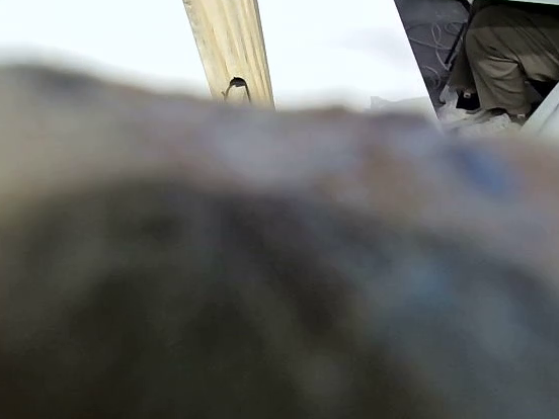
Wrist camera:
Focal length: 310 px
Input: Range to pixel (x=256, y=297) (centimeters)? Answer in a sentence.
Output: Looking through the camera, pixel (x=256, y=297) is about 6.6 cm away.
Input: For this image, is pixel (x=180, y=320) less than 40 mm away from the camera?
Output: no
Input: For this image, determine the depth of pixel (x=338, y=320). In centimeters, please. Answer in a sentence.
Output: Pixel (x=338, y=320) sits 5.9 cm from the camera.
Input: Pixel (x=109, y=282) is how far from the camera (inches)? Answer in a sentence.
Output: Along the camera's viewing axis, pixel (x=109, y=282) is 2.9 in out.
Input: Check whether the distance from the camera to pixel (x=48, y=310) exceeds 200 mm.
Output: no
